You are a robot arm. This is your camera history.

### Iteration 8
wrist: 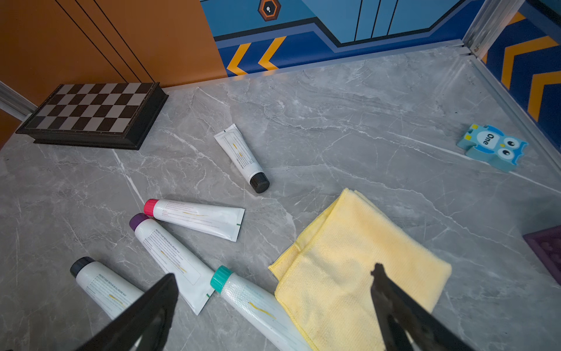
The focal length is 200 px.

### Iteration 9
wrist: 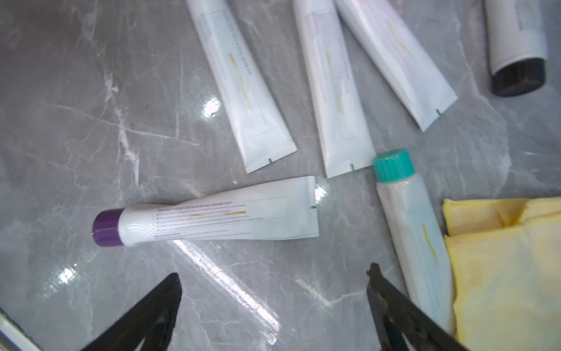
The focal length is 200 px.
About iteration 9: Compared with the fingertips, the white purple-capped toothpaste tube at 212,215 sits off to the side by 5 cm to the left.
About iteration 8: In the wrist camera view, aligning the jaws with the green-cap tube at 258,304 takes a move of 2 cm to the left and 16 cm down.
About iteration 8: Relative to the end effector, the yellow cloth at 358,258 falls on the right.
